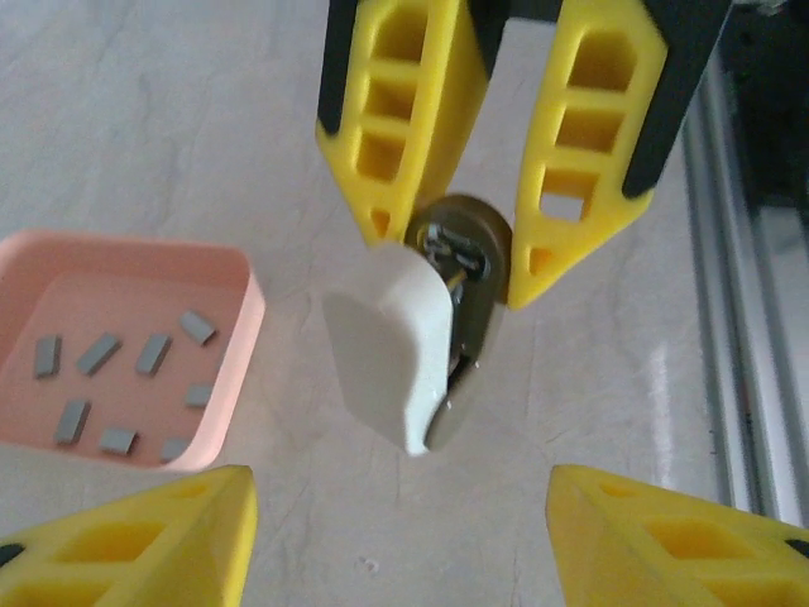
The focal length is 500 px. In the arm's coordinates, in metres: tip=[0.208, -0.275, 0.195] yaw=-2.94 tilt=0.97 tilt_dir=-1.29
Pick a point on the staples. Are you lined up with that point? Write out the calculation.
Staples: at (99, 354)
Going straight down, the gripper lands at: (442, 550)
Gap right in the picture ≈ -0.211 m
Gap up in the picture ≈ 0.113 m
Picture right, in the arm's axes = (cos(yaw), sin(yaw)) = (cos(-2.94), sin(-2.94)) = (-0.980, -0.200)
Picture up, in the arm's axes = (-sin(yaw), cos(yaw)) = (0.200, -0.980)
Move = gap right * picture right + gap up * picture up = -0.211 * (-0.980, -0.200) + 0.113 * (0.200, -0.980) = (0.229, -0.069) m
Target = tip + move = (0.208, -0.275) + (0.229, -0.069) = (0.437, -0.344) m
Distance to move = sqrt(0.229^2 + (-0.069)^2) = 0.239 m
Lined up (within 0.02 m)? 0.239 >= 0.02, so no
